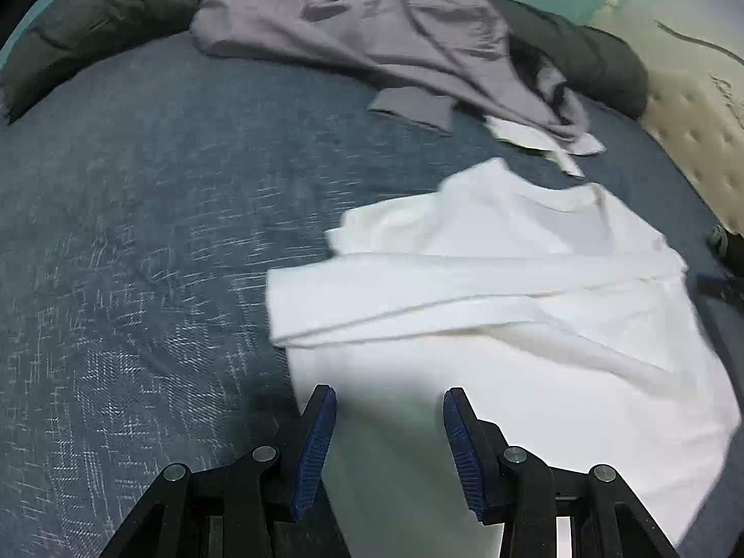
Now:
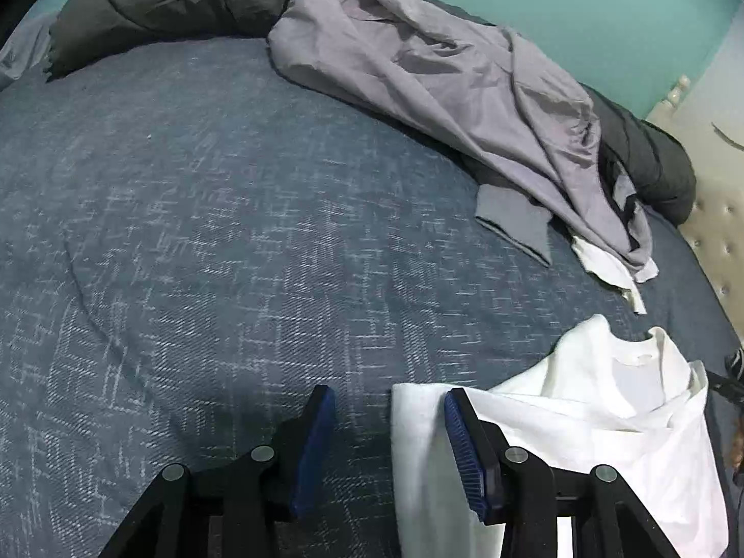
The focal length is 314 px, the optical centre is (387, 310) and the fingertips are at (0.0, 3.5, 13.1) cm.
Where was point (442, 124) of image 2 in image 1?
[338, 53]
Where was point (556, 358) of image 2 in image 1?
[444, 191]
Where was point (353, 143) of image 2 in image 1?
[263, 86]
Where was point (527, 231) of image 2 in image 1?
[424, 113]
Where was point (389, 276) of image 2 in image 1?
[284, 155]
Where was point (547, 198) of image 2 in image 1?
[450, 88]
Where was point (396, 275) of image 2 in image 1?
[290, 153]
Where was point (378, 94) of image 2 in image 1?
[282, 45]
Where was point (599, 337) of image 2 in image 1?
[496, 176]
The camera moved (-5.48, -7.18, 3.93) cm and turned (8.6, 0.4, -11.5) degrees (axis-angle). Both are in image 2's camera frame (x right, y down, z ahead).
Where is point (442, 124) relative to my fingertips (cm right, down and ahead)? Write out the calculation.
Same point in image 1: (338, 53)
Lens distortion: too large to triangulate
Depth by eye ≈ 24.7 cm
Right of the camera ≈ 5.0 cm
Down from the camera ≈ -17.0 cm
Offset = (right, down, depth) - fingertips = (5.0, -17.0, 24.7) - (0.0, 3.5, 13.1) = (5.0, -20.5, 11.6) cm
Would closing now pinch that exact spot? no
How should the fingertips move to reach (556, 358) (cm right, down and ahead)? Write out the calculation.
Same point in image 1: (444, 191)
Lens distortion: too large to triangulate
Depth by eye ≈ 17.4 cm
Right of the camera ≈ 10.6 cm
Down from the camera ≈ 3.0 cm
Offset = (right, down, depth) - fingertips = (10.6, 3.0, 17.4) - (0.0, 3.5, 13.1) = (10.6, -0.5, 4.3) cm
Would closing now pinch that exact spot? no
